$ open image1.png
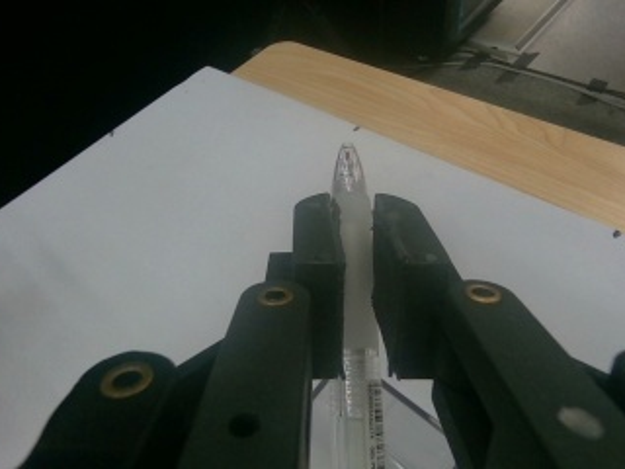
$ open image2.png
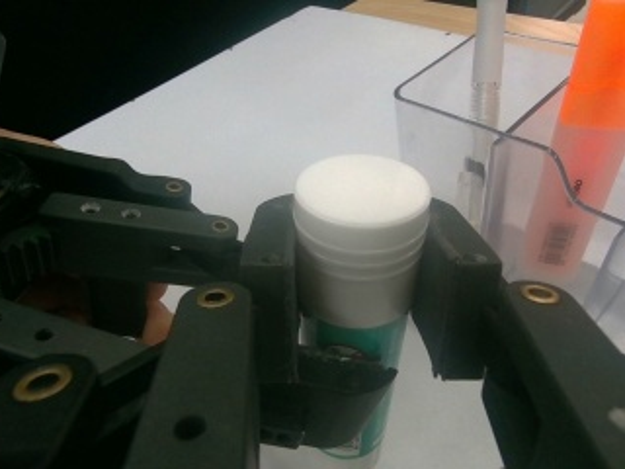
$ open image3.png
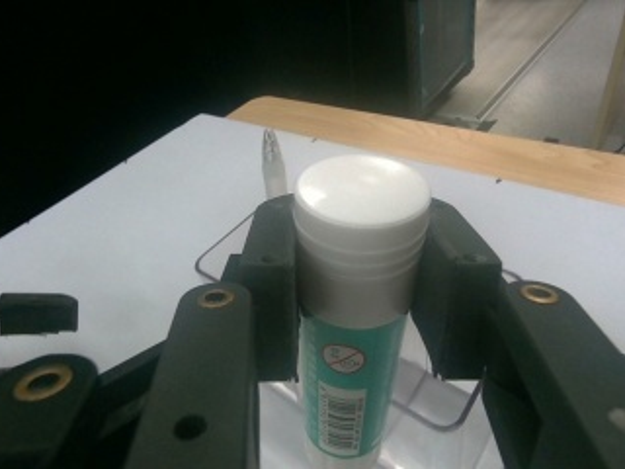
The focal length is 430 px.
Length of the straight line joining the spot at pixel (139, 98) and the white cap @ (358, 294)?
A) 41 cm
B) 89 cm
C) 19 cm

B

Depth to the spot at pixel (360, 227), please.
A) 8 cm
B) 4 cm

A

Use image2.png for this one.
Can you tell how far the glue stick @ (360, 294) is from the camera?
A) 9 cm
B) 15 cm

A

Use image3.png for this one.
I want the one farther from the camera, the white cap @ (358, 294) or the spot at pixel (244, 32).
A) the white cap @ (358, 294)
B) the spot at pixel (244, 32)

B

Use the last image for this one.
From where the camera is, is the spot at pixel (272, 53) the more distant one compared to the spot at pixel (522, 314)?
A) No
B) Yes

B

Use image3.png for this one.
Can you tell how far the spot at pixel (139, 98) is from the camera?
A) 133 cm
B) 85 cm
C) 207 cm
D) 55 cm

B

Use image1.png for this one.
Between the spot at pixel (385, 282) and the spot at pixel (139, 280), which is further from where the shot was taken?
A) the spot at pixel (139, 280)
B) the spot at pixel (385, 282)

A

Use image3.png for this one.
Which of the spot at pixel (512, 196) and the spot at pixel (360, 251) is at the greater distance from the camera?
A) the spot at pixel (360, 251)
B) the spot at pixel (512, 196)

B

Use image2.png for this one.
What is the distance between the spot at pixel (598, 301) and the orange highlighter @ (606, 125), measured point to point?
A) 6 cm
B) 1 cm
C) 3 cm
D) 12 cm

A

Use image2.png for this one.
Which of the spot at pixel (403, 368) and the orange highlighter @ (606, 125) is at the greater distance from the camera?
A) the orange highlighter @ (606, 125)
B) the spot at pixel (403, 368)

B

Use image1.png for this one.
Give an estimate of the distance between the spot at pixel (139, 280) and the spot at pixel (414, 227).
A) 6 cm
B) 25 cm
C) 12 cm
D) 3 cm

B

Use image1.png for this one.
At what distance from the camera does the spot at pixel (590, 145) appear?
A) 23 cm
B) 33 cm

B

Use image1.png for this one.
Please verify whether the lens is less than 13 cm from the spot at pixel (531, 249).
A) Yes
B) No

B

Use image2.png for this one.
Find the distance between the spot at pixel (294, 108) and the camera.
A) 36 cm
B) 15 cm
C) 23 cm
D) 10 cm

A

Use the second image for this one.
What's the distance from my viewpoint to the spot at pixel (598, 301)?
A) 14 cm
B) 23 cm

A

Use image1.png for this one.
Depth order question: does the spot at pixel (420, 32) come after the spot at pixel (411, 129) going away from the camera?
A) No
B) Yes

B

